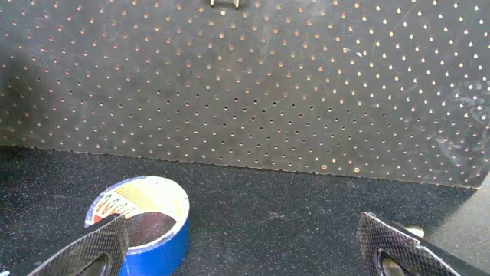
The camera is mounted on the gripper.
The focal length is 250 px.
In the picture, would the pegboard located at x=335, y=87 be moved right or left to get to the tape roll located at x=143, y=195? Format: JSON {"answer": "left"}
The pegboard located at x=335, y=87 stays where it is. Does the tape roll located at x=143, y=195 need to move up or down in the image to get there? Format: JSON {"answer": "up"}
